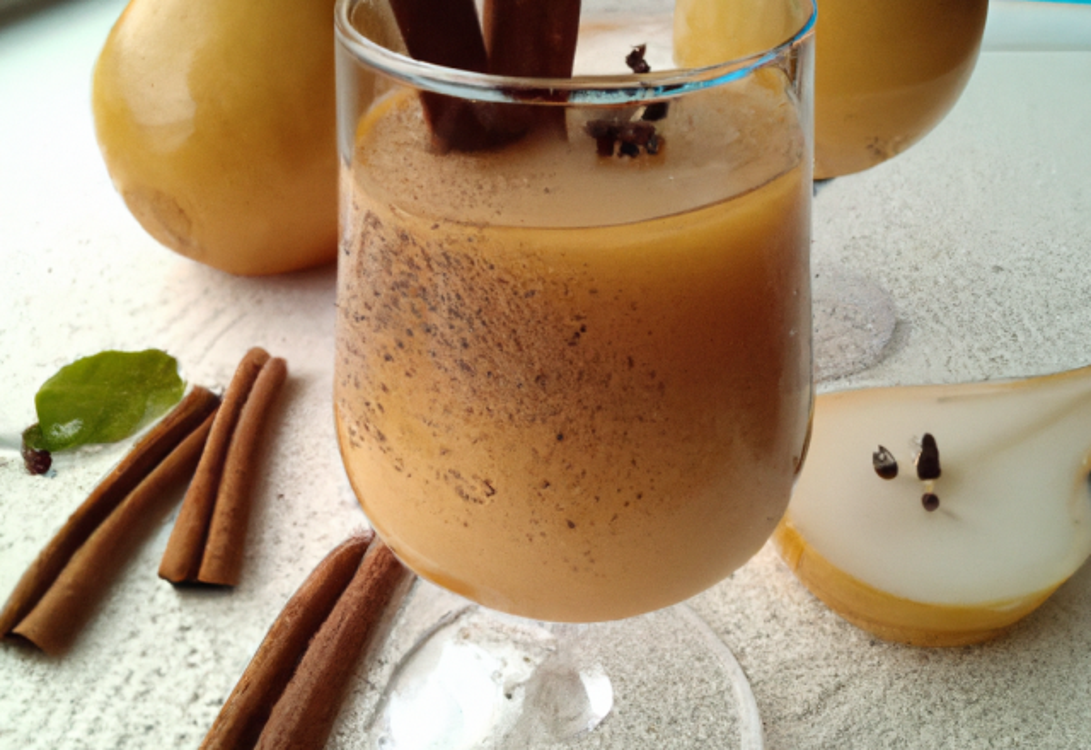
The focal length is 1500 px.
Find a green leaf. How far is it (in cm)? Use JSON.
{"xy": [106, 398], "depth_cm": 31.6}
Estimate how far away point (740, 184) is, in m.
0.201
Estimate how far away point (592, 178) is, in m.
0.199
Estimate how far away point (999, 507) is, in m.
0.268
